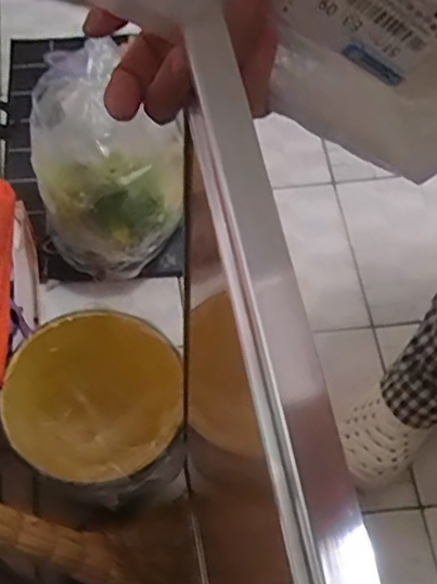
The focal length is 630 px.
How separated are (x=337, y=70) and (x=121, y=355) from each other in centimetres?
55.7

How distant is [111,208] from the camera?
3.066 feet

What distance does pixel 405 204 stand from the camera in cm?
122.6

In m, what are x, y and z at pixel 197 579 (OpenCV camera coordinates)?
(-0.024, 0.350, 0.722)

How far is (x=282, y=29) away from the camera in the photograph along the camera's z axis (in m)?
0.34

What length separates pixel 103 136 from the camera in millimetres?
891

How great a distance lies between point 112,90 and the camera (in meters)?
0.33

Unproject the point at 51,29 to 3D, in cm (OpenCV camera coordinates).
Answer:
(-37.0, -54.9, 147.6)

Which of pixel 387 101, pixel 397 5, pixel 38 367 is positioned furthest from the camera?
pixel 38 367

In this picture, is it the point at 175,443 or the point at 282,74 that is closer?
the point at 282,74

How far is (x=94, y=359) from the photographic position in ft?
2.70

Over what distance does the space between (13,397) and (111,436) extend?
13.6 centimetres

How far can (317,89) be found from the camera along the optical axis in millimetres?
357

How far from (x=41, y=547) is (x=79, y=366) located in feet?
0.88

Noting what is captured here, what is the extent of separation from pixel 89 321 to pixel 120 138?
0.26 metres

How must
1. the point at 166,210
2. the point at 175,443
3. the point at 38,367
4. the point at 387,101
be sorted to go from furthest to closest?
the point at 166,210 → the point at 38,367 → the point at 175,443 → the point at 387,101

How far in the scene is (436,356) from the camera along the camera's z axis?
2.843 feet

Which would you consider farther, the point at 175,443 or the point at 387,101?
the point at 175,443

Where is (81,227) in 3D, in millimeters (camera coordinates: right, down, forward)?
(-207, -91, 962)

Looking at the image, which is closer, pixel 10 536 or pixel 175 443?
pixel 10 536

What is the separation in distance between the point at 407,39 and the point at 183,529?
578mm

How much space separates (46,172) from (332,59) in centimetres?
71.2

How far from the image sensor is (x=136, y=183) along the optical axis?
3.094ft
